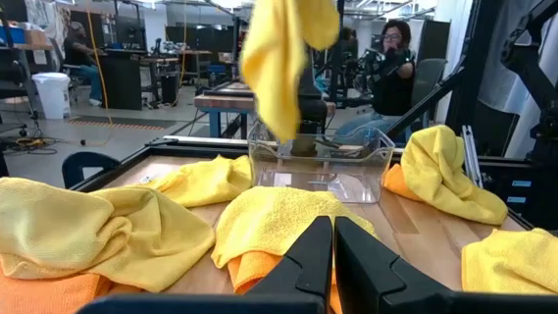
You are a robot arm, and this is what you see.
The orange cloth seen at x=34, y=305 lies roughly 29.5 centimetres from the fingertips.
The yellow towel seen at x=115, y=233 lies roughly 30.4 centimetres from the fingertips.
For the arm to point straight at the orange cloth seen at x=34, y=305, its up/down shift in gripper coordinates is 13.5 centimetres down.
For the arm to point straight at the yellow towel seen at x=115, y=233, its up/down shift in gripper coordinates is 11.0 centimetres down.
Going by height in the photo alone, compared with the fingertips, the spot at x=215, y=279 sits lower.
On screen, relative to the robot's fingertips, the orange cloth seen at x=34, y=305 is lower.
